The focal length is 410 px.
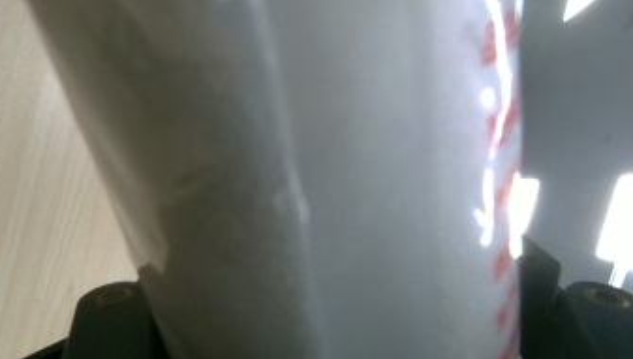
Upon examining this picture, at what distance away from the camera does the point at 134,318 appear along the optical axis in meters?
0.066

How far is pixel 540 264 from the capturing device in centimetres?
7.8

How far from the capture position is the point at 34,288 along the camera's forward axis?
240 millimetres

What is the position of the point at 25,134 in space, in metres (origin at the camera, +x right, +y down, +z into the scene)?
(-0.148, -0.023, 0.200)

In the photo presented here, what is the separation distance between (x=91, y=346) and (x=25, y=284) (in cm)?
22.4

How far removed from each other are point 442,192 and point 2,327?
0.893 feet

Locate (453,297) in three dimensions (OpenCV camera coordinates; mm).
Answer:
(20, 17, 59)

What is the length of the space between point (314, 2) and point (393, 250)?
3.3 cm

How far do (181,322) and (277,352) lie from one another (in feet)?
0.049

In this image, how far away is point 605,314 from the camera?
6.8 cm

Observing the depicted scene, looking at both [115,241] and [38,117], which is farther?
[115,241]

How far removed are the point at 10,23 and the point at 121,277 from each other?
0.239 m

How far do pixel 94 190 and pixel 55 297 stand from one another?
0.077 metres

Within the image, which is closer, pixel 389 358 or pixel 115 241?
pixel 389 358

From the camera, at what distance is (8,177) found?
0.196 m

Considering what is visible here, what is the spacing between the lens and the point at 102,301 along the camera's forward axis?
0.070 m

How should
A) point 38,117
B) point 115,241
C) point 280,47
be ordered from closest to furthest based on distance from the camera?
point 280,47, point 38,117, point 115,241

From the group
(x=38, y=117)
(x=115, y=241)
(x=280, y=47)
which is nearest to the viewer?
(x=280, y=47)

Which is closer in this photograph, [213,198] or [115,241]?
[213,198]

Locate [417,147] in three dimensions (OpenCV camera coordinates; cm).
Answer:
(1.3, -0.4, 5.3)

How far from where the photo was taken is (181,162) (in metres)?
0.050

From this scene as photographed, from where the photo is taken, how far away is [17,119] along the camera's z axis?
19.3 centimetres

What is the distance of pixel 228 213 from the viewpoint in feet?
0.167
